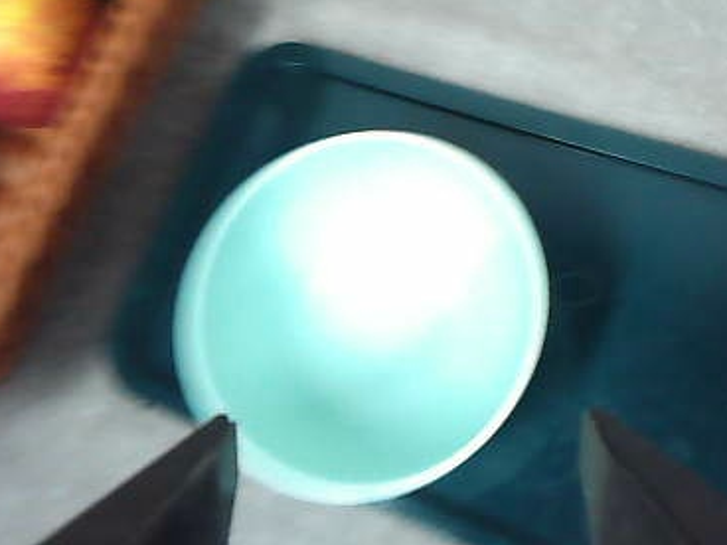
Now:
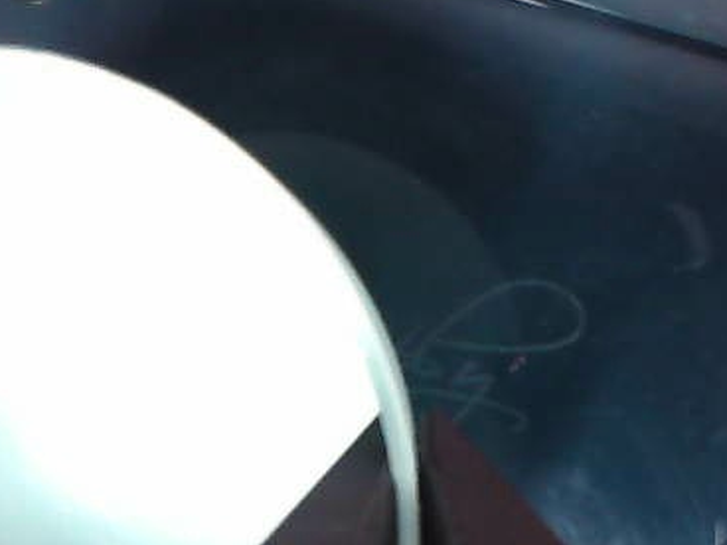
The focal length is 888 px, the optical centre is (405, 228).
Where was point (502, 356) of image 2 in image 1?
[563, 307]
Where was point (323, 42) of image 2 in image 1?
hidden
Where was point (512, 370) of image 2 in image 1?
[566, 312]
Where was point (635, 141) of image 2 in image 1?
[622, 209]
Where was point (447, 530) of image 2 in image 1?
on the gripper
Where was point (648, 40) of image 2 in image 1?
[628, 167]
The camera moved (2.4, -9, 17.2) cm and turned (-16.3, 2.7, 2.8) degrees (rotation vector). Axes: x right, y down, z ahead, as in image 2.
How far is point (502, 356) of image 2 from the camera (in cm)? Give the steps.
Same point in image 1: (563, 307)
Lens distortion: small
Corrected for the turn = (563, 307) rotated by (16.3, -2.7, -2.8) degrees = (520, 45)
Shift in y = 45 - 356 = -311 px
Pixels from centre = 45 - 228 = -183 px
Depth = (focal length · move down - pixels from centre · move ahead) / shift = (888 · (-9) - (-183) · 17.2) / (-311) = (-7992 - (-3147.6)) / (-311) = -4844.4 / (-311) = 15.6 cm
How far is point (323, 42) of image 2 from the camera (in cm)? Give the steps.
Same point in image 1: hidden, so can't triangulate
Depth ≈ 16.3 cm
